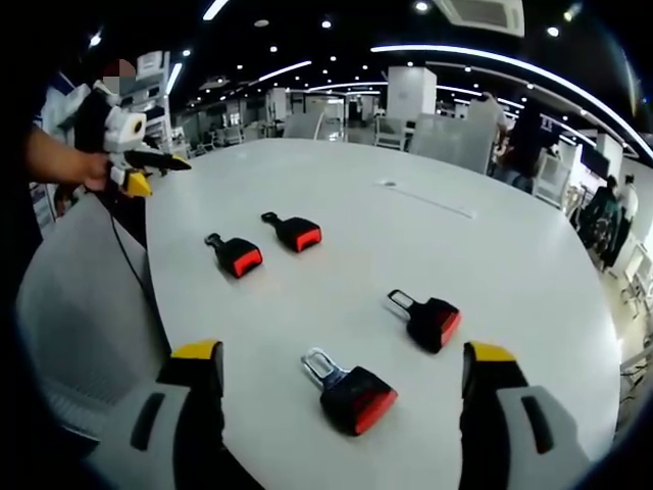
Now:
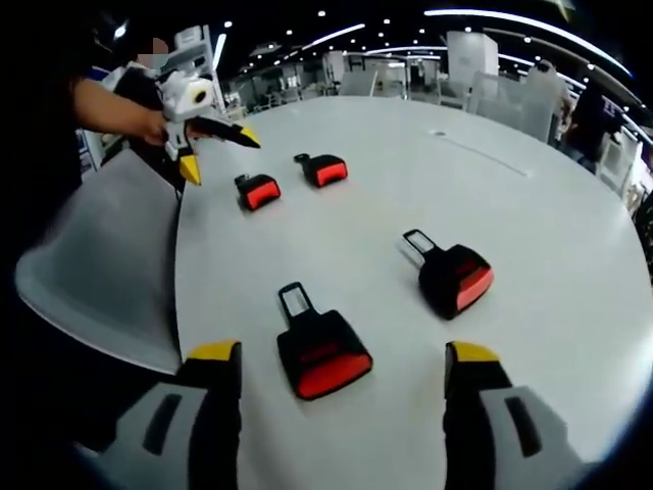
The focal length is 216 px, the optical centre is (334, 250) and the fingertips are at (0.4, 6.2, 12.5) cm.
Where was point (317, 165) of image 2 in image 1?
[294, 231]
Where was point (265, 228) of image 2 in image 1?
[258, 298]
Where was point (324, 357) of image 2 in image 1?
[366, 401]
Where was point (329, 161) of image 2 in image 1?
[303, 226]
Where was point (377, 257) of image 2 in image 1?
[368, 316]
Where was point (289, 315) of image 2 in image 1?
[319, 378]
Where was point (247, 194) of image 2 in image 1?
[232, 262]
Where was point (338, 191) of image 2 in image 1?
[315, 255]
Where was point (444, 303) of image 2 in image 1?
[431, 343]
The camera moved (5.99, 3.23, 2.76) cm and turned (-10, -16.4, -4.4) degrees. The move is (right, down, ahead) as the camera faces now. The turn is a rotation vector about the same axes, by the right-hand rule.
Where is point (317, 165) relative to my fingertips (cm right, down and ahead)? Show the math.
Same point in image 1: (294, 231)
Lens distortion: small
Corrected for the turn = (294, 231) rotated by (10, 16.4, 4.4) degrees = (359, 192)
Disparity in x = 359 - 317 = 42 px
Pixels from centre = 359 - 334 = 25 px
Depth = (focal length · move right - pixels from centre · move ahead) / disparity = (216 · 5.99 - 25 · 2.76) / 42 = (1293.84 - 69) / 42 = 1224.84 / 42 = 29.2 cm
Right of the camera ≈ -2.4 cm
Down from the camera ≈ -12.1 cm
From the fingertips = (right, down, depth) - fingertips = (-2.4, -12.1, 29.2) - (0.4, 6.2, 12.5) = (-2.8, -18.3, 16.7) cm
Would the fingertips close on that exact spot? no
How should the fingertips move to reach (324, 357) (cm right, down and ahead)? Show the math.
Same point in image 1: (366, 401)
Lens distortion: large, but it has little effect on this depth
Corrected for the turn = (366, 401) rotated by (10, 16.4, 4.4) degrees = (416, 363)
Disparity in x = 416 - 324 = 92 px
Pixels from centre = 416 - 334 = 82 px
Depth = (focal length · move right - pixels from centre · move ahead) / disparity = (216 · 5.99 - 82 · 2.76) / 92 = (1293.84 - 226.32) / 92 = 1067.52 / 92 = 11.6 cm
Right of the camera ≈ -0.6 cm
Down from the camera ≈ 6.4 cm
From the fingertips = (right, down, depth) - fingertips = (-0.6, 6.4, 11.6) - (0.4, 6.2, 12.5) = (-1.0, 0.2, -0.9) cm
Would the fingertips close on that exact spot? yes
